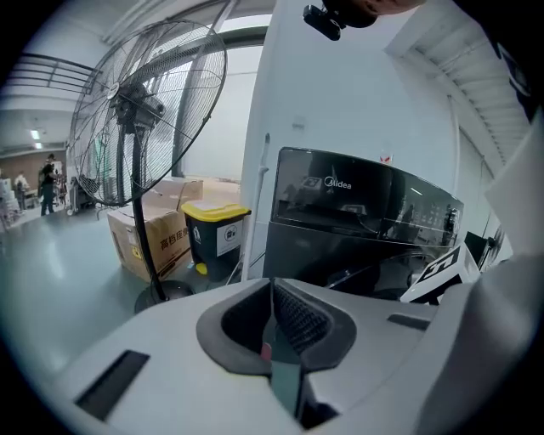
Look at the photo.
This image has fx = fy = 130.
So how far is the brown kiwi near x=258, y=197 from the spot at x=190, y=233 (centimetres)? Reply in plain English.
There isn't a brown kiwi in this view.
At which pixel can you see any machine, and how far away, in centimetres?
x=356, y=221, 20 centimetres
